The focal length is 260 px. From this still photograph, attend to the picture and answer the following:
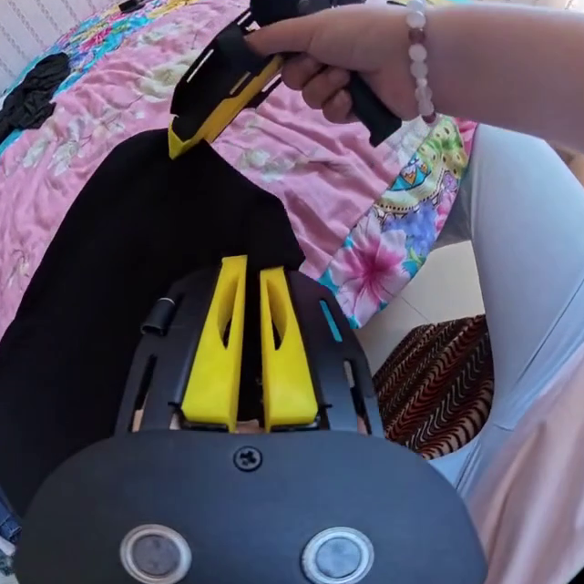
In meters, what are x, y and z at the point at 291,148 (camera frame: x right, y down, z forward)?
(0.002, -0.167, 0.272)

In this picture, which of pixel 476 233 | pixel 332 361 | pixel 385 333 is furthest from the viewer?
pixel 385 333

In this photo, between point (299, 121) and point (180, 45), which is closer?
point (299, 121)

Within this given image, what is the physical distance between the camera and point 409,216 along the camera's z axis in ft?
0.987

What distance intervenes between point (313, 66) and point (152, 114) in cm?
35.8

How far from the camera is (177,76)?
33.6cm

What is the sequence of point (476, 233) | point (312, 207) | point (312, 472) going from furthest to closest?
point (476, 233), point (312, 207), point (312, 472)

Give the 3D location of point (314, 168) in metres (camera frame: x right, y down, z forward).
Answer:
(0.028, -0.136, 0.264)

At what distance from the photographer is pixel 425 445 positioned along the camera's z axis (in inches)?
12.38

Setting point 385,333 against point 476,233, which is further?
point 385,333

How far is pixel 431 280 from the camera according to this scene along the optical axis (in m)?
0.845

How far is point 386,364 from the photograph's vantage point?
0.725m

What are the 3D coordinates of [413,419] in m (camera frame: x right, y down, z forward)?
(0.212, 0.222, 0.395)

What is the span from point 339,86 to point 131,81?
0.512 metres

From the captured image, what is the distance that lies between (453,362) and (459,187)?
29.6cm

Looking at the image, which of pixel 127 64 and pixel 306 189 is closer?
pixel 306 189

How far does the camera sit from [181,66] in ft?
1.108

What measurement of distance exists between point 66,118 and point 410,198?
0.689 m

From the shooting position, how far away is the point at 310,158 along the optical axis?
266mm

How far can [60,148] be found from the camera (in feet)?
1.049

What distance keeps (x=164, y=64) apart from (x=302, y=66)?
476 millimetres

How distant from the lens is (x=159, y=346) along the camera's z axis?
74 mm

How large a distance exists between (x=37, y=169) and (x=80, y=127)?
0.128 meters
